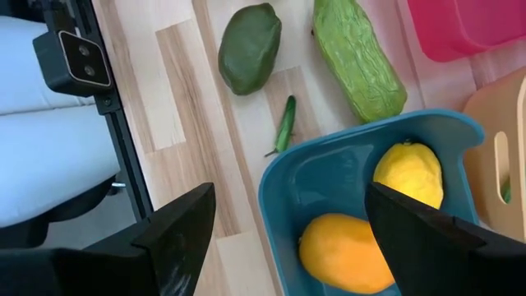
The spot occupied by the lemon @ (408,171) is where the dark green avocado @ (249,48) needs to end up; what move in the camera's left/right, up/down and forward/back directions gets it there? (Unit: centimetres)
11.6 to the right / 9.3 down / 1.0 back
Imagine someone sliding the lemon over to the teal basket @ (316,177). Right or left, in the image?
left
Tell me if the dark green avocado is up or down from the teal basket @ (316,177) in this photo.
up
Can you tell me whether moving the gripper 20 cm forward would leave its fingertips short of the teal basket @ (316,177)? True or false?
false
